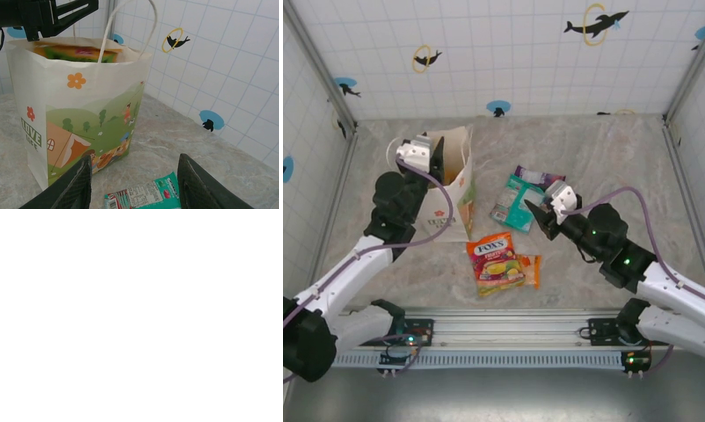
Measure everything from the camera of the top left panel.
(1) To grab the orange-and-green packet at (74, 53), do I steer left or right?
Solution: The orange-and-green packet at (74, 53)? left.
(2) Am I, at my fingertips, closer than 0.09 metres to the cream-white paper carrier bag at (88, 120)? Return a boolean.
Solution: False
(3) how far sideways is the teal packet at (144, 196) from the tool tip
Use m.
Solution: 0.019 metres to the right, more or less.
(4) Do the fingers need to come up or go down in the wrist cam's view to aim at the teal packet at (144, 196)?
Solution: Needs to go down.
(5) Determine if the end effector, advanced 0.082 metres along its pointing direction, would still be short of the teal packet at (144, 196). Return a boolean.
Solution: True
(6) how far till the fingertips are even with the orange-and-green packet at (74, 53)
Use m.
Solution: Around 0.287 metres to go.
